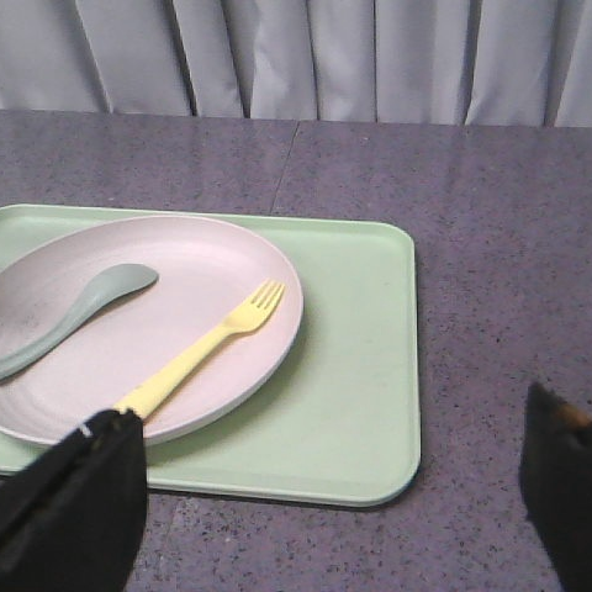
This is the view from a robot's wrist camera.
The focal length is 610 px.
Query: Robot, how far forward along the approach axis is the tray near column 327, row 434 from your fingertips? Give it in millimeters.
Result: Approx. 205 mm.
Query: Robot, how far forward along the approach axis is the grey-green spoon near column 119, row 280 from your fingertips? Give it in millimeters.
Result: Approx. 321 mm.
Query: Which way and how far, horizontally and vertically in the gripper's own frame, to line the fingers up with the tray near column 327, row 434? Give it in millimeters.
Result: The in-plane displacement from the gripper axis to the tray near column 327, row 434 amounts to 2 mm right and 139 mm down.
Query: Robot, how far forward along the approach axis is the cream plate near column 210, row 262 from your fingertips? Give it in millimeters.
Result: Approx. 356 mm.
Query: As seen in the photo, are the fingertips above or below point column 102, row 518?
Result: In the photo, the fingertips are above point column 102, row 518.
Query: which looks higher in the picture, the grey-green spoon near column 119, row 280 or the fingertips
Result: The grey-green spoon near column 119, row 280 is higher in the picture.
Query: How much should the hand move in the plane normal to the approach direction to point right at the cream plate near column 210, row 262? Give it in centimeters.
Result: In the gripper frame, pointing the fingers straight at the cream plate near column 210, row 262 calls for a shift of 9.0 cm left and 8.3 cm down.
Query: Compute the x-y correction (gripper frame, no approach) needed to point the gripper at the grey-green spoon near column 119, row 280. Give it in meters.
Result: The gripper should go 0.151 m left and 0.085 m down.
